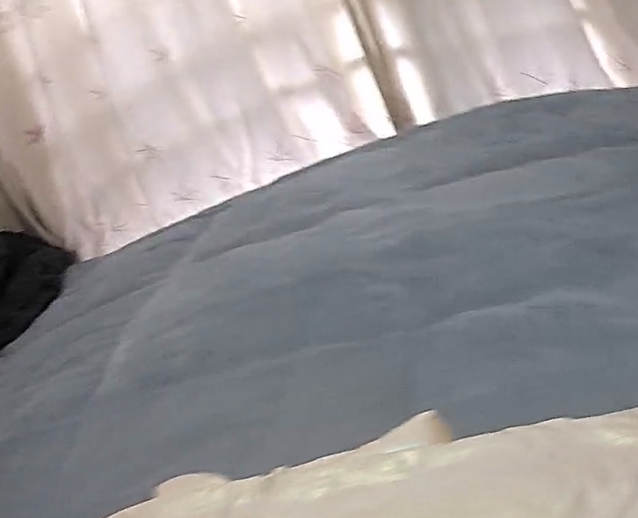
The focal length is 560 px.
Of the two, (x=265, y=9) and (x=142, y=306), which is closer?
(x=142, y=306)

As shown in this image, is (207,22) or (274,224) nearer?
(274,224)

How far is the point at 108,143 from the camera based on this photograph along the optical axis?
1.38 metres

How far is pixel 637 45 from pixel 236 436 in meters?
1.09

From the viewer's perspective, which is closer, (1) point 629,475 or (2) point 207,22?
(1) point 629,475

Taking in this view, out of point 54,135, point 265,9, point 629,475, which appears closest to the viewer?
point 629,475

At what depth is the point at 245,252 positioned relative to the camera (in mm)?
895

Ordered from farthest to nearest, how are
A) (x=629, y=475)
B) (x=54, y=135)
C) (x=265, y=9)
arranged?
(x=54, y=135)
(x=265, y=9)
(x=629, y=475)

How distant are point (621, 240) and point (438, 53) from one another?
2.598 ft

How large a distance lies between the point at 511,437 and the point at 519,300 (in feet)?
0.72

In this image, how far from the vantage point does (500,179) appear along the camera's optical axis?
2.450 ft

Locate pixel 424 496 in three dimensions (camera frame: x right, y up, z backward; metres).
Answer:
(0.050, -0.118, -0.256)

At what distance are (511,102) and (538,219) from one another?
1.950 feet

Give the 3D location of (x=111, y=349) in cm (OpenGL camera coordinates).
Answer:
(-32.4, -11.8, -81.3)

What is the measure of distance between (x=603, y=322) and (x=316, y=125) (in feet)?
3.32

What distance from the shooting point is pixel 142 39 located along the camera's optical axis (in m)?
1.25

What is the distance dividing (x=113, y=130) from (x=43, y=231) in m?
0.38

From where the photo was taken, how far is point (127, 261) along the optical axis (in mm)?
1266

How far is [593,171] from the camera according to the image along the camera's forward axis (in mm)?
660

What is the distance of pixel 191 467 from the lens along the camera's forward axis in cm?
47.6

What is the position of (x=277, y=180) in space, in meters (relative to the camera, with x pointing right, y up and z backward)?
(-0.102, 0.183, -1.300)

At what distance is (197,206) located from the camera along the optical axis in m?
1.43

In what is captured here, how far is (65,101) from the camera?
133.8 cm
